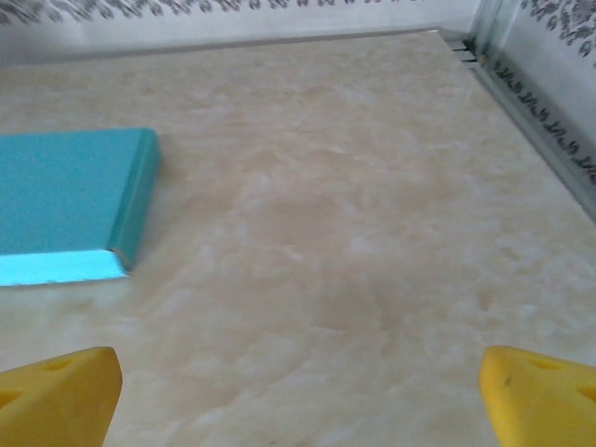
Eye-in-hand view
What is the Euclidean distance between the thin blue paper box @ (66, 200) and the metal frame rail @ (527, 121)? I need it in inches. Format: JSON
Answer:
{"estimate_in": 17.8}
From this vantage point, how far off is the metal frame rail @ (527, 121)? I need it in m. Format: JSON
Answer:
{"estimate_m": 0.399}
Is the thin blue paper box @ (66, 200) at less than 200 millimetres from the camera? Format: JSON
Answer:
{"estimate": false}
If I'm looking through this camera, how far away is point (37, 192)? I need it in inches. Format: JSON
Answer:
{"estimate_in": 10.4}
